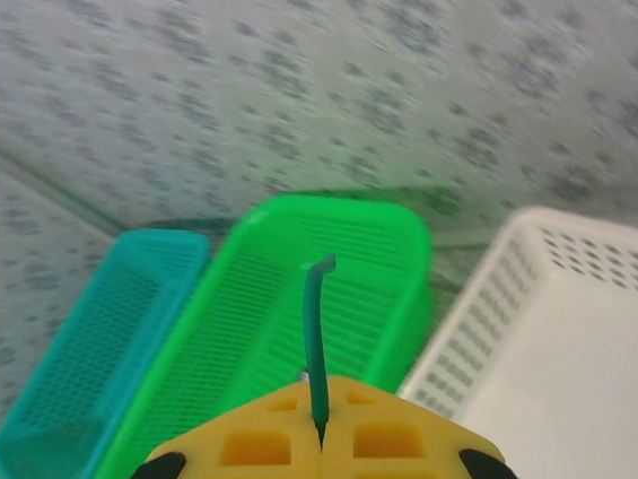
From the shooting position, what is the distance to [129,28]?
36.0 cm

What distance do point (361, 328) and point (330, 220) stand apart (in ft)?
0.379

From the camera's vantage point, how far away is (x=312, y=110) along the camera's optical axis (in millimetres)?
384

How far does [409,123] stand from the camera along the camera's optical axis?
0.366m

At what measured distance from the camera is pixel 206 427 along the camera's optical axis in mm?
71

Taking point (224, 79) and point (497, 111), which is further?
point (224, 79)

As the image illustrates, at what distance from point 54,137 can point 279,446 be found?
24.03 inches

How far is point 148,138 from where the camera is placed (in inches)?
19.56

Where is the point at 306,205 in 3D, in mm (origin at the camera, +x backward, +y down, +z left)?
(-472, -37, 13)

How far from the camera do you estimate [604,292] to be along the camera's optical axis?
33.8cm

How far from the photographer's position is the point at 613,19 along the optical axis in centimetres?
25.1

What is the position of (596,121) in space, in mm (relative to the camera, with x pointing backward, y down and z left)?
(-312, -84, -198)

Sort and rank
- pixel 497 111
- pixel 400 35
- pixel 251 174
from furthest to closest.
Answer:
pixel 251 174, pixel 497 111, pixel 400 35

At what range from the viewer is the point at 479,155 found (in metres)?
0.375

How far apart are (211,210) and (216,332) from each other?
186 millimetres

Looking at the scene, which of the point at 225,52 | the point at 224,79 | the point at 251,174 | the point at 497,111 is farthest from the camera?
the point at 251,174

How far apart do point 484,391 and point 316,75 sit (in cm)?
28.7

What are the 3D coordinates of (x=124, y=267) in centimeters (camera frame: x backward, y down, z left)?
(-69.1, 4.4, 30.7)

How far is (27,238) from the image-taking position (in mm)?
645

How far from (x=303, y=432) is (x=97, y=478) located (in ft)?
1.530

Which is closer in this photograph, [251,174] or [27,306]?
[251,174]

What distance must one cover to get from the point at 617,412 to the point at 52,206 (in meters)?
0.741

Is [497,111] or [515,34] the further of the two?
[497,111]
